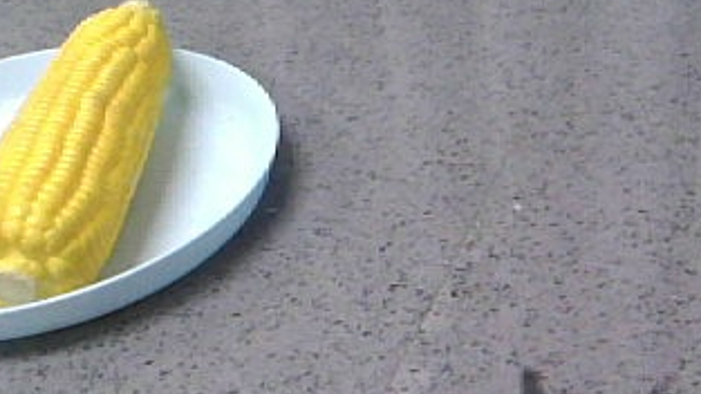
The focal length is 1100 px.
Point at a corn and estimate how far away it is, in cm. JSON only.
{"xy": [36, 222], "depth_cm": 36.0}
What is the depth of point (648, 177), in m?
0.438
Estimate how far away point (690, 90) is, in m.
0.494
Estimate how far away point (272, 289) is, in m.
0.391
